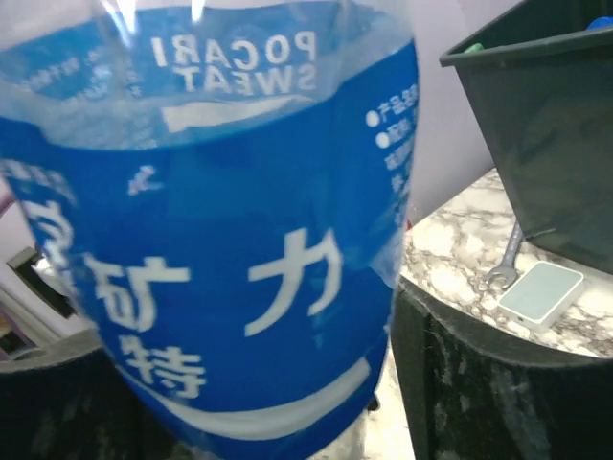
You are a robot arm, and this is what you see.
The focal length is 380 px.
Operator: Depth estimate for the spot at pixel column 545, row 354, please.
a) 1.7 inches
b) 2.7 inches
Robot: b
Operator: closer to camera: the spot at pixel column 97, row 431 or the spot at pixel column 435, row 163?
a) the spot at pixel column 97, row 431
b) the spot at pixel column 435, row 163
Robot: a
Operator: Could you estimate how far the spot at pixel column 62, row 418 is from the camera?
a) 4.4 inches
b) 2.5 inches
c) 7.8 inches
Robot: b
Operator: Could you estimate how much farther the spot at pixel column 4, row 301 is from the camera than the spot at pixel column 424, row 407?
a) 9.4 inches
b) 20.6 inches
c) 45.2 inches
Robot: b
